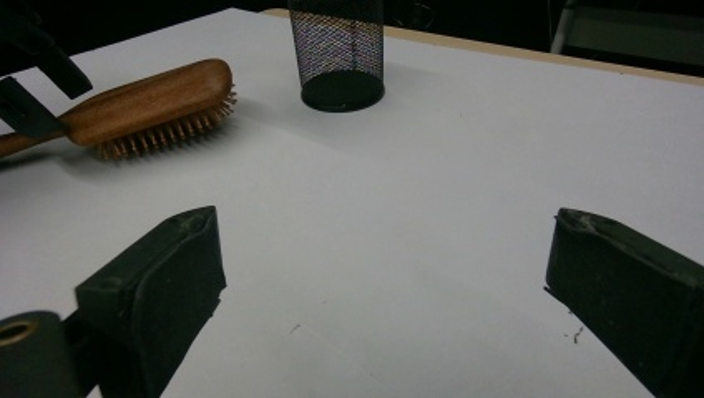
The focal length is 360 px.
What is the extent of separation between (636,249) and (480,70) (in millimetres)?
354

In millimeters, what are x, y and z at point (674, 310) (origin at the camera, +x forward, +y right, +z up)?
(62, 56, -19)

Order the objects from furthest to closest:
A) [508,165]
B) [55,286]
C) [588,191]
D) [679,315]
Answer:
[508,165] → [588,191] → [55,286] → [679,315]

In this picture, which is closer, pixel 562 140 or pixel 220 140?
pixel 562 140

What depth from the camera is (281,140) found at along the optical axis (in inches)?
11.85

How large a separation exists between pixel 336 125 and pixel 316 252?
0.465 feet

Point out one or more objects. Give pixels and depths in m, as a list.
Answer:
- cup (341, 57): 0.298 m

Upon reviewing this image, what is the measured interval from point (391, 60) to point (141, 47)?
35.3cm

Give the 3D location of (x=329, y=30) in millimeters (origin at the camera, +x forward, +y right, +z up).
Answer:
(284, -17, 133)

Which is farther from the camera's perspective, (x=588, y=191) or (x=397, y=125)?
(x=397, y=125)

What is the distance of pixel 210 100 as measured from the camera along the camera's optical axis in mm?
285

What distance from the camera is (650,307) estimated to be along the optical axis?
0.066m

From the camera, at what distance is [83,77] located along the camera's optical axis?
1.057ft

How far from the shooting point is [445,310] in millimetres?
176

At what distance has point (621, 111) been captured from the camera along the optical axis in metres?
0.302

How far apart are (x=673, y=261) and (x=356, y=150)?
23.1 cm

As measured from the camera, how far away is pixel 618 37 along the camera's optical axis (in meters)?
1.263

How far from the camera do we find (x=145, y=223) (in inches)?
9.24
